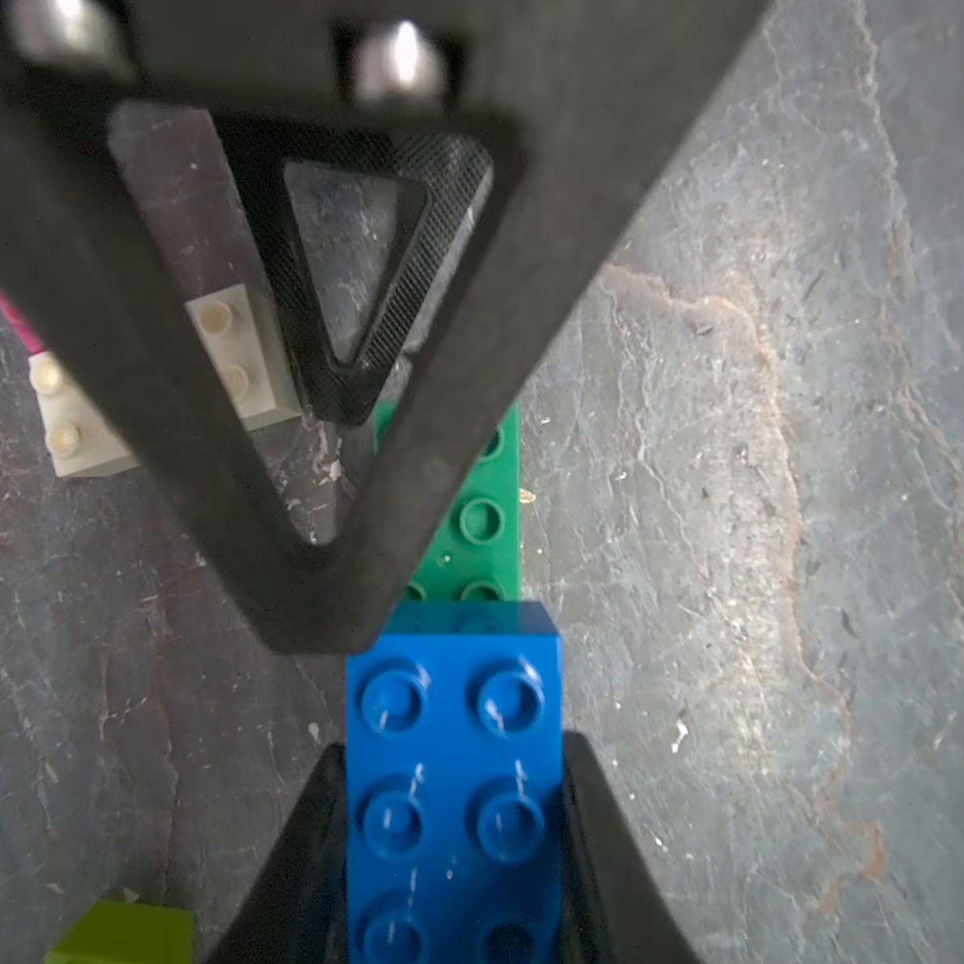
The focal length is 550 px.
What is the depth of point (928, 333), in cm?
14.5
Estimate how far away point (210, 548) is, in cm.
6.3
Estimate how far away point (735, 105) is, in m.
0.149
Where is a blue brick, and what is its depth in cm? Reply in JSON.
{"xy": [454, 685], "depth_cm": 7.6}
